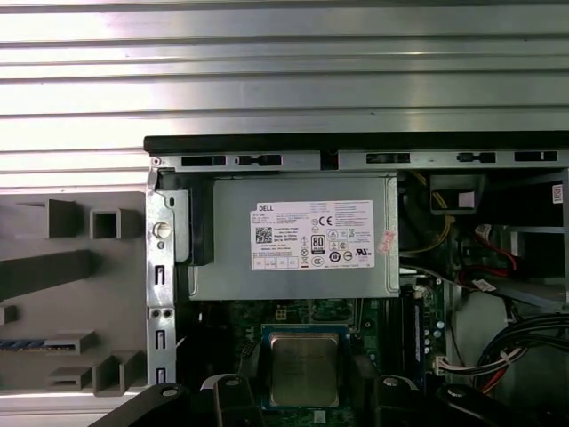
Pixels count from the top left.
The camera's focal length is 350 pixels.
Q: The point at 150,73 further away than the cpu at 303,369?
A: yes
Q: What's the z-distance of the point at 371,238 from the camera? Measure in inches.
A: From where the picture was taken, the point at 371,238 is about 8.8 inches away.
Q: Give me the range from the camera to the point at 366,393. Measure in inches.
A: The point at 366,393 sits 4.4 inches from the camera.
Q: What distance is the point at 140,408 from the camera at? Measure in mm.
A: The distance from the camera to the point at 140,408 is 90 millimeters.
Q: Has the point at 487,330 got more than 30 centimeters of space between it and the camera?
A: yes
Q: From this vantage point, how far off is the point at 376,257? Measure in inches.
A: The distance from the camera to the point at 376,257 is 8.8 inches.
